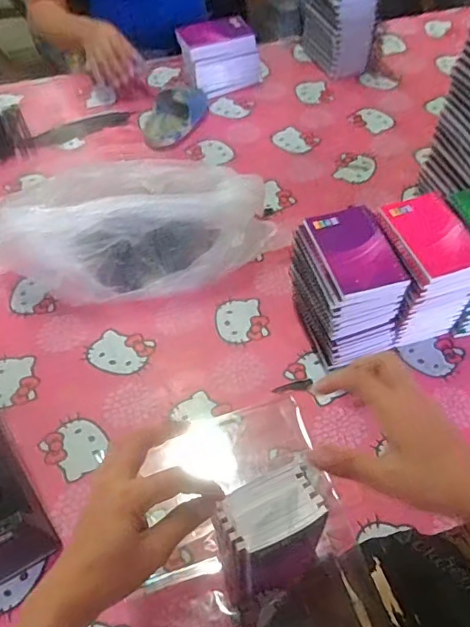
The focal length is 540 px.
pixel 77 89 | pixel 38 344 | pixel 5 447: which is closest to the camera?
pixel 5 447

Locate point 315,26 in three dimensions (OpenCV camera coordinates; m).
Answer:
(0.166, -0.568, 1.174)

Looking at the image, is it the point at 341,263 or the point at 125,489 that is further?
the point at 341,263

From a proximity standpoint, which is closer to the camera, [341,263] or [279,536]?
[279,536]

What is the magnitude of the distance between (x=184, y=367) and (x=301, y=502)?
0.302 metres

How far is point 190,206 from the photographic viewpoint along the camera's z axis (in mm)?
776

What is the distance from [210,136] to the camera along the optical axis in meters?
1.066

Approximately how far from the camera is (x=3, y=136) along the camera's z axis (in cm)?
106.4

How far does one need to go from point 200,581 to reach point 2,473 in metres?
0.238

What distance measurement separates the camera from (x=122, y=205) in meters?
0.754

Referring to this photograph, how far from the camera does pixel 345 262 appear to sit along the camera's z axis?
63.4cm

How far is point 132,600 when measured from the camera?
1.722ft

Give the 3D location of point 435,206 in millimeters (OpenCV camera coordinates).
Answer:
(254, -131, 692)

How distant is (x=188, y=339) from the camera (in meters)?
0.747

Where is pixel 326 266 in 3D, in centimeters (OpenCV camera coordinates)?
(10.6, -5.0, 62.9)

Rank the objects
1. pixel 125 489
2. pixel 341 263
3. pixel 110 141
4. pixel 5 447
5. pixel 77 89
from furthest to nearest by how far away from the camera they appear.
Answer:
pixel 77 89 → pixel 110 141 → pixel 341 263 → pixel 5 447 → pixel 125 489

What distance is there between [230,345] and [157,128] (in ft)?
1.713

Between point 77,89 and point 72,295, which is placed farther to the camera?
point 77,89

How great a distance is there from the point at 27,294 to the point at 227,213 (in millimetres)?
316

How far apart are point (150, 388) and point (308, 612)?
336 millimetres

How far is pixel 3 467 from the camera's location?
55.9cm

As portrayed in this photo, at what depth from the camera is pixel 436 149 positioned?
2.788 ft

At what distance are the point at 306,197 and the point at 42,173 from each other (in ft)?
1.550
